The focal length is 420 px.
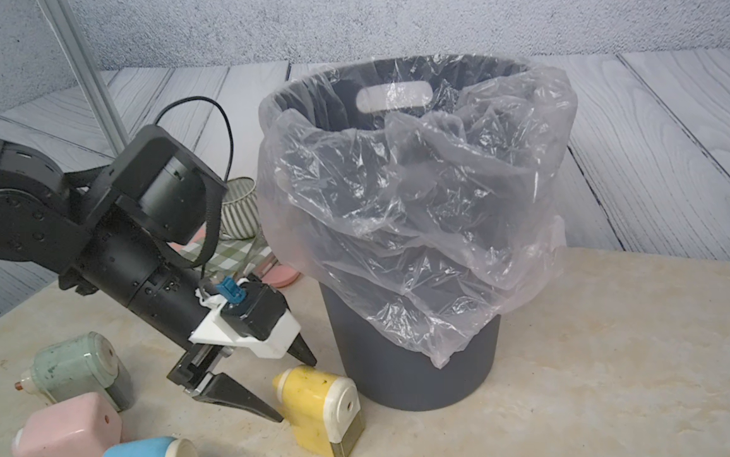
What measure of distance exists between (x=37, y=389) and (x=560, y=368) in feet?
1.846

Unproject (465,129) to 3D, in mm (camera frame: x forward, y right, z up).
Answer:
(279, 65, 56)

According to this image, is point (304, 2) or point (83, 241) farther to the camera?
point (304, 2)

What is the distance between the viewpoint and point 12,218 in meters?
0.286

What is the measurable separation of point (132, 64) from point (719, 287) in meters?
0.998

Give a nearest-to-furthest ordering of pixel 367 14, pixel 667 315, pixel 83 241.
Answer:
1. pixel 83 241
2. pixel 667 315
3. pixel 367 14

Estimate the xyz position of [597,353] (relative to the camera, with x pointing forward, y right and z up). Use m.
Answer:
(0.453, 0.269, -0.133)

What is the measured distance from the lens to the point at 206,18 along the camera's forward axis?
76.3 cm

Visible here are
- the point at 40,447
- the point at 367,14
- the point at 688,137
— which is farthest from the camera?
the point at 367,14

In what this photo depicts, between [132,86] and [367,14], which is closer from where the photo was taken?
[367,14]

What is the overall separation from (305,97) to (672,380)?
460mm

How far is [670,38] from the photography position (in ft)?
1.742

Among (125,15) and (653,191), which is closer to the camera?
(653,191)

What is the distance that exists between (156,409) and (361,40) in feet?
1.773

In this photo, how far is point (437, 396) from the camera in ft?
1.354

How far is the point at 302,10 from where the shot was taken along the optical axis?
2.290 feet

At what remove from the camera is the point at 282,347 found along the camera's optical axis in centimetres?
30.1

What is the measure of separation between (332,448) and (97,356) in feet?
0.900

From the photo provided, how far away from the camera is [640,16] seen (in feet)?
1.759

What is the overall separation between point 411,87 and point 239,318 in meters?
0.302

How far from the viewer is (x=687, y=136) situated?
0.554 metres

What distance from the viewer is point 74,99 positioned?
88.3 centimetres

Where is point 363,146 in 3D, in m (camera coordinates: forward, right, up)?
(0.274, 0.001, 0.044)
